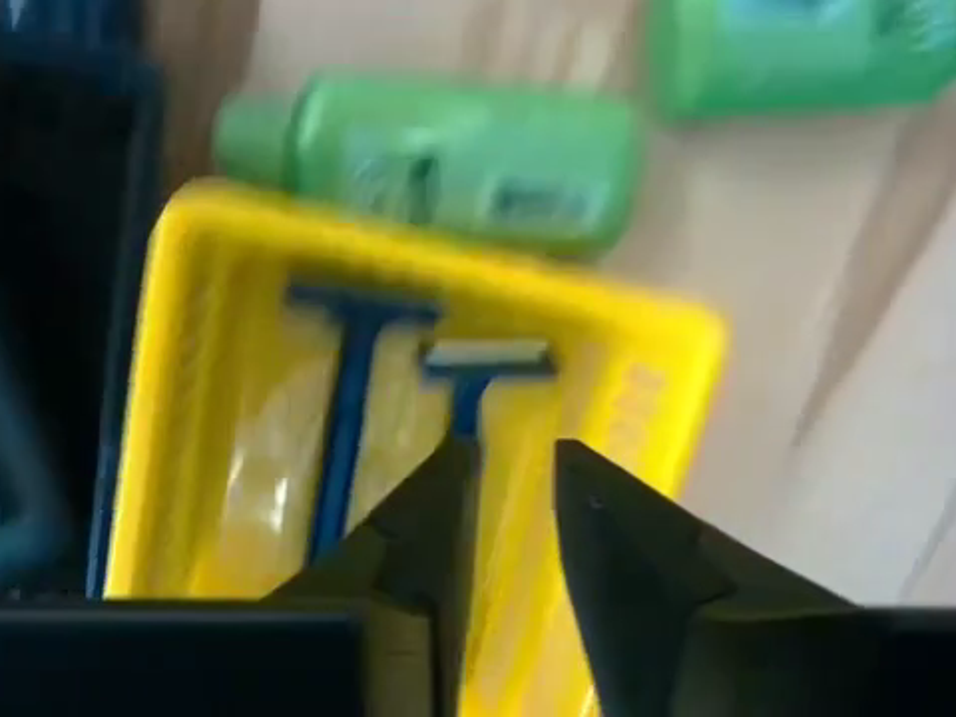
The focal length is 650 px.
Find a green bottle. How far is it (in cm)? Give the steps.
Position in the image: (500, 166)
Edges: (216, 123), (636, 183)
Size in the image = √((636 − 216)² + (183 − 123)²) = 424 px
Physical size ≈ 9.9 cm
Depth = focal length × physical size / size in the image = 650 × 9.9 / 424 = 15.2 cm
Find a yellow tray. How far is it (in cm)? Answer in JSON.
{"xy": [638, 341], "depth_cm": 15.3}
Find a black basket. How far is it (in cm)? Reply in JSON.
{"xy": [14, 120], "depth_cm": 11.7}
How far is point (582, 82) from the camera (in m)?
0.172
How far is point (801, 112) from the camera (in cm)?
17.0
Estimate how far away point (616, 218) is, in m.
0.161
